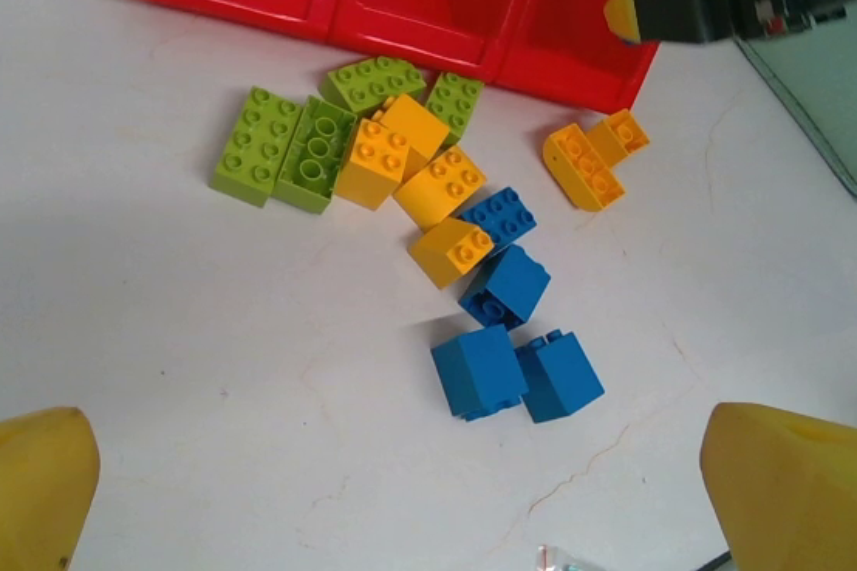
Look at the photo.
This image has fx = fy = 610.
left/right distance from the fingertips to the longer blue lego at [505, 293] right 0.063m
left/right distance from the fingertips to the small yellow lego at [446, 181] right 0.032m
left/right distance from the fingertips to the lime green lego at [248, 169] left 0.077m
